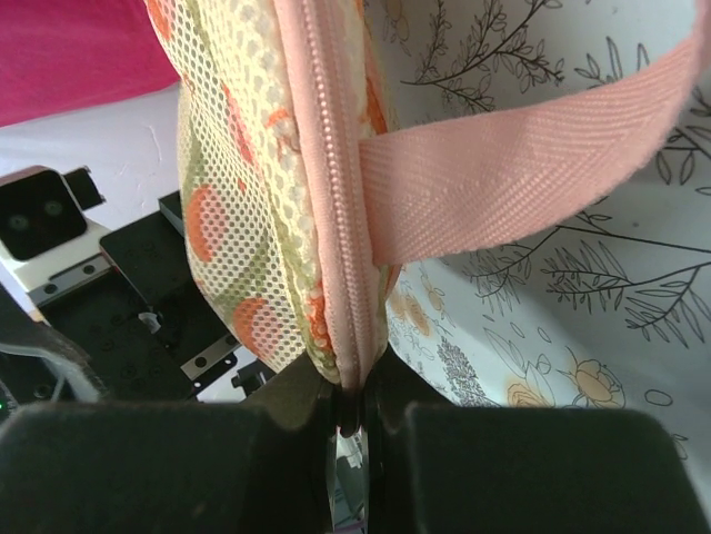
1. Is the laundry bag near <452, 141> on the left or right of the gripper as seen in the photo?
right
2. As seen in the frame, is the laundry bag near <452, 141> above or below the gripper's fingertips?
above
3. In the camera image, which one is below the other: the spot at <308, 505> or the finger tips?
the spot at <308, 505>
